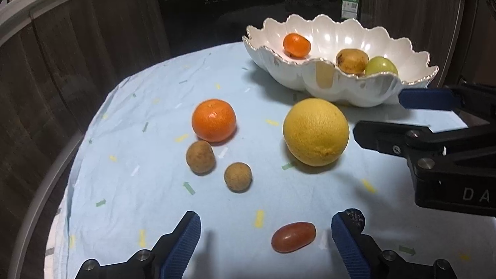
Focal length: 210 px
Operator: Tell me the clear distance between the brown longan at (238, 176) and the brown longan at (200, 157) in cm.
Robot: 2.1
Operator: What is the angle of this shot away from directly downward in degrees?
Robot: 47
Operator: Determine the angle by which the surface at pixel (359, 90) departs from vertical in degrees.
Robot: 24
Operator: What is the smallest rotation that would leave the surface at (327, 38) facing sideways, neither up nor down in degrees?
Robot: 47
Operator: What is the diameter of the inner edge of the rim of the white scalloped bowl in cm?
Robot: 27.2
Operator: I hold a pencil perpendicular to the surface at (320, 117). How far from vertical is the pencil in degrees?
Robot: 16
